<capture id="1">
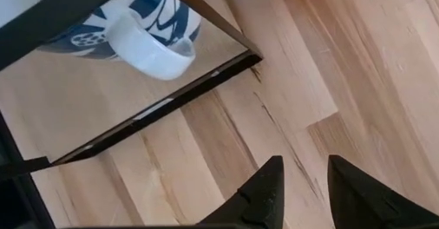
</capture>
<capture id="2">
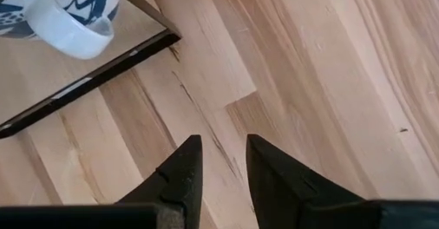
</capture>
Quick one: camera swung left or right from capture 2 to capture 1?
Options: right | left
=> left
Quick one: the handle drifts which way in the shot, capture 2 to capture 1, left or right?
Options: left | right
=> right
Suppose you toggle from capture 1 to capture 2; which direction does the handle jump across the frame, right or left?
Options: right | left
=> left
